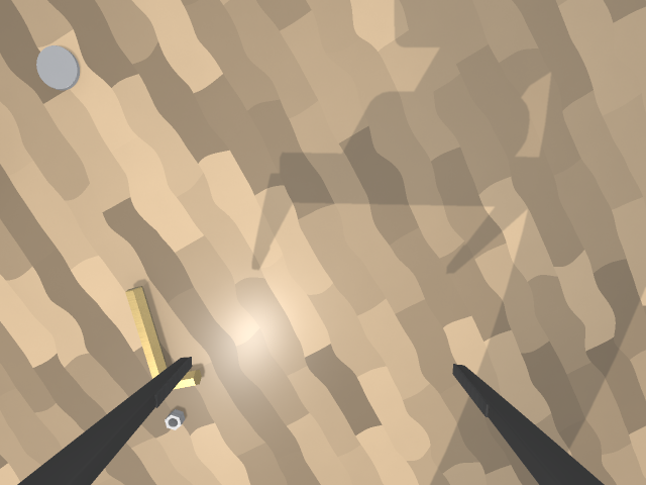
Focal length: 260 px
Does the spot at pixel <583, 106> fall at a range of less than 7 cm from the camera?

Nope.

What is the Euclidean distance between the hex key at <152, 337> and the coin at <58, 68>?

Approx. 16.0 cm.

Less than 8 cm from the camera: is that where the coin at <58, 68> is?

Nope.

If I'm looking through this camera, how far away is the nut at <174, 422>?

Approx. 16.9 cm.

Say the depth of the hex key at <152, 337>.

Approx. 15.7 cm.

